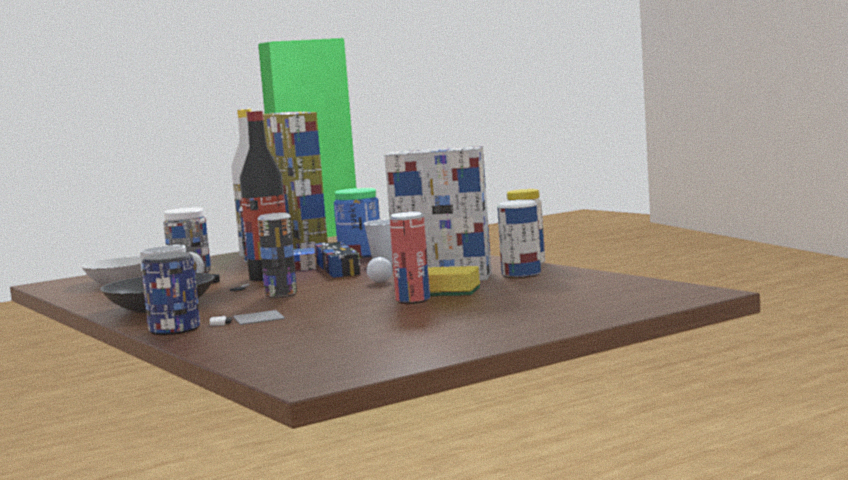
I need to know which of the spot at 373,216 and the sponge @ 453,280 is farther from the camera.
spot at 373,216

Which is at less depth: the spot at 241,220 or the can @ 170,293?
can @ 170,293

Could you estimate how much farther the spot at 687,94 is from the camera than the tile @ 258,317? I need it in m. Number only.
5.10

